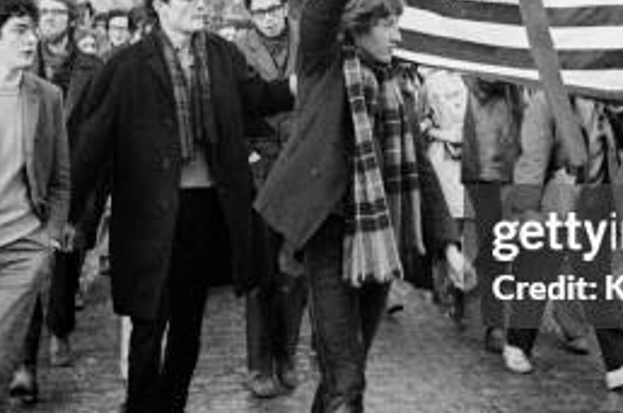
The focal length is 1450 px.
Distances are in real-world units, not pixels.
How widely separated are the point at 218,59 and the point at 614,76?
1782 mm

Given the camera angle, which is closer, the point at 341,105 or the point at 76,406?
the point at 341,105

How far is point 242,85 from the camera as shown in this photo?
5.84 m

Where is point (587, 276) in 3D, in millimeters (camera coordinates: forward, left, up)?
(7611, -1449, -365)

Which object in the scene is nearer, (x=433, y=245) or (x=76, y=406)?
(x=433, y=245)

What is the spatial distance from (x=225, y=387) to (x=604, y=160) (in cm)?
236

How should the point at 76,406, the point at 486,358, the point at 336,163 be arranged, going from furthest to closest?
the point at 486,358 > the point at 76,406 > the point at 336,163

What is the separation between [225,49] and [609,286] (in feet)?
8.22

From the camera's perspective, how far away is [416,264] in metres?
5.23

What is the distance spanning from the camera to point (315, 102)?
494 centimetres

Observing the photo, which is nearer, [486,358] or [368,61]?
[368,61]

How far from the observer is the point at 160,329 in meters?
5.59

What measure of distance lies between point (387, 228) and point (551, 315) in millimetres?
4227

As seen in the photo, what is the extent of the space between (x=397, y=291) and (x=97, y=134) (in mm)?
4626

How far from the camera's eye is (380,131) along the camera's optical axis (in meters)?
5.04

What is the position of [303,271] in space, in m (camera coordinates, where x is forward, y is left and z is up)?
(5.11, 0.03, -0.23)

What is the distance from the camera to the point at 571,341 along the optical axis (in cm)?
829

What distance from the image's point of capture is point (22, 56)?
17.2 ft

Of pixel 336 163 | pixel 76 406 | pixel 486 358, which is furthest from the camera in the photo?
pixel 486 358

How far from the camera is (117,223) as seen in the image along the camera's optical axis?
5576 mm

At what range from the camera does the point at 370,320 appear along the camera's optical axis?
5131 mm

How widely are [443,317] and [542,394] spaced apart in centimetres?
207

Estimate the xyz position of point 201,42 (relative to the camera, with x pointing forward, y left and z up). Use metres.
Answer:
(5.75, 0.44, 0.65)
